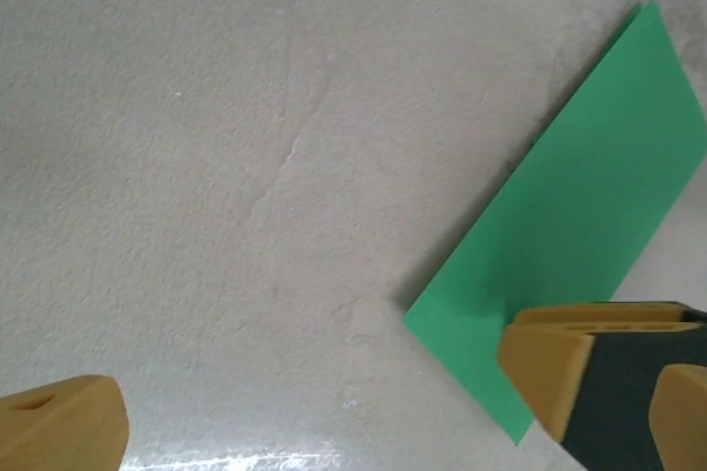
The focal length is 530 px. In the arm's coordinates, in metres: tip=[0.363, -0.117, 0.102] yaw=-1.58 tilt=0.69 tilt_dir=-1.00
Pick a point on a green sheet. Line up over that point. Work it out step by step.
Green sheet: pixel (568, 230)
Going straight down, the gripper lands at: (226, 287)
Gap right in the picture ≈ 0.160 m
Gap up in the picture ≈ 0.004 m
Picture right, in the arm's axes = (cos(yaw), sin(yaw)) = (cos(-1.58), sin(-1.58)) = (-0.009, -1.000)
Picture up, in the arm's axes = (-sin(yaw), cos(yaw)) = (1.000, -0.009)
Move = gap right * picture right + gap up * picture up = 0.160 * (-0.009, -1.000) + 0.004 * (1.000, -0.009) = (0.003, -0.160) m
New position = tip + move = (0.363, -0.117) + (0.003, -0.160) = (0.366, -0.277) m
Distance to move = sqrt(0.003^2 + (-0.160)^2) = 0.160 m
Lined up before the move (within 0.02 m)? 0.160 >= 0.02, so no
